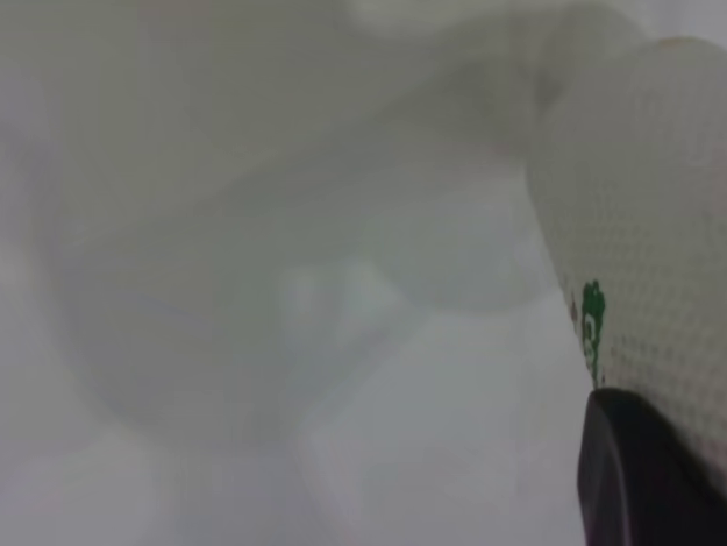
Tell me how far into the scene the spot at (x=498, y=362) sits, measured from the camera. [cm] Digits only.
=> 27
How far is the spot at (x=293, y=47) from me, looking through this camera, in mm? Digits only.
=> 202
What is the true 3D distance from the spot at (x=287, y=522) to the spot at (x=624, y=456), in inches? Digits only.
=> 8
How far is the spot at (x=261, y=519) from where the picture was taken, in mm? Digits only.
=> 284
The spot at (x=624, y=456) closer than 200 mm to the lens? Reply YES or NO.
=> YES
